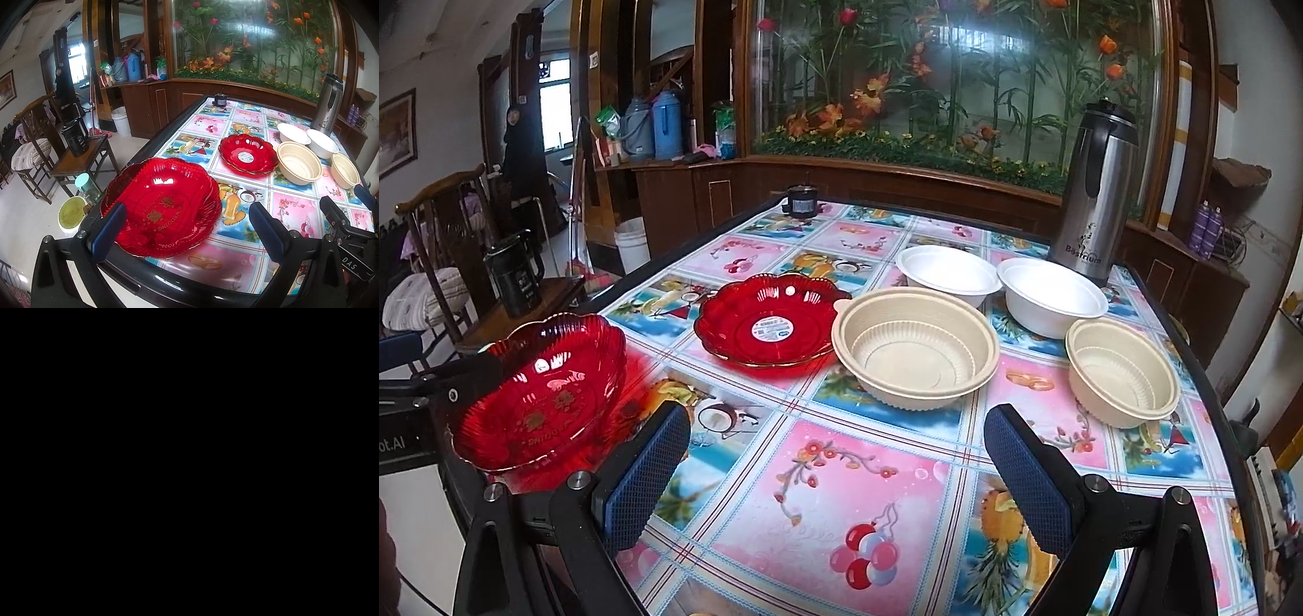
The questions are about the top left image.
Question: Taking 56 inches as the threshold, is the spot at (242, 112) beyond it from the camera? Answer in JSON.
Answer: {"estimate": false}

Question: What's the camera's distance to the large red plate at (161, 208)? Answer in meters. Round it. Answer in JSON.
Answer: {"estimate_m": 0.26}

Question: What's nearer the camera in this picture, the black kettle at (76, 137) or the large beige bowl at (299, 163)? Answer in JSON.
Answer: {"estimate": "large beige bowl"}

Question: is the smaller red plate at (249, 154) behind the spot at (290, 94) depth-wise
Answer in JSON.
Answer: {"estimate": false}

